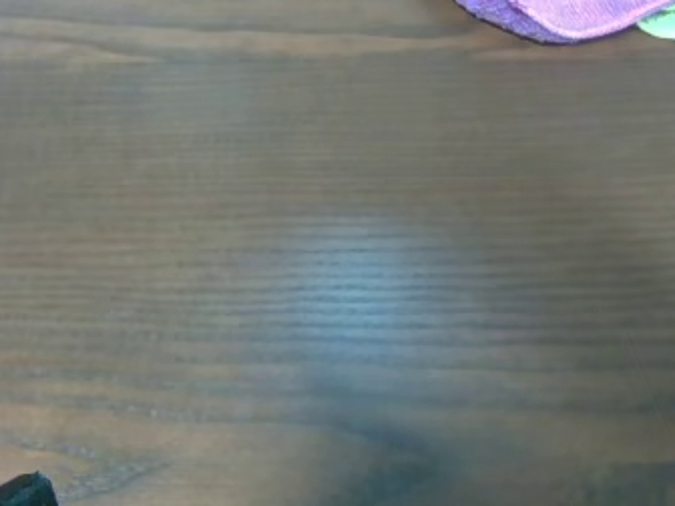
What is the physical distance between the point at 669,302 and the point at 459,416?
8.5 centimetres

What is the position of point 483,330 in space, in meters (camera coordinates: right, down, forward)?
(0.049, 0.026, 0.214)

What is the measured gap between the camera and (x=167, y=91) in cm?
28.4

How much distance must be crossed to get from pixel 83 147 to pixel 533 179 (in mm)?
179

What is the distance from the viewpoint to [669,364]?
8.05 inches

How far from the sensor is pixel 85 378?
21.1 centimetres

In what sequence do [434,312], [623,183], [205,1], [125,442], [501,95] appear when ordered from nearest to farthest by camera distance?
1. [125,442]
2. [434,312]
3. [623,183]
4. [501,95]
5. [205,1]

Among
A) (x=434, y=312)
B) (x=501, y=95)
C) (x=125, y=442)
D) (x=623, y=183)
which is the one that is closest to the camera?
(x=125, y=442)

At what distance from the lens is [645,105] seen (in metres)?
0.269

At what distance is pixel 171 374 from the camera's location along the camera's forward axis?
21.0 cm

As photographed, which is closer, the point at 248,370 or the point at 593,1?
the point at 248,370

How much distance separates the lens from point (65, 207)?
0.251 metres

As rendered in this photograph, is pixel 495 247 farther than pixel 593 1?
No

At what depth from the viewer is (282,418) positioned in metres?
0.200

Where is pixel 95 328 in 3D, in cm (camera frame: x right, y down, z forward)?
(-8.1, 2.5, 22.1)

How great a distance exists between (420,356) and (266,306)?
5.5 centimetres

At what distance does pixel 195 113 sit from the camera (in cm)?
27.7

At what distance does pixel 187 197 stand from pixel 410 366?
0.108 m

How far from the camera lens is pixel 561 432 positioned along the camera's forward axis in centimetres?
19.4

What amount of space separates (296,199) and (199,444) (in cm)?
9.8

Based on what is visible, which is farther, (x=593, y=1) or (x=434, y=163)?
(x=593, y=1)

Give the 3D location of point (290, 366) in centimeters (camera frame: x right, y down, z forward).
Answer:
(-1.5, 3.7, 21.0)

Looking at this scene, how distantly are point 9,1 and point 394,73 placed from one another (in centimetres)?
19.2
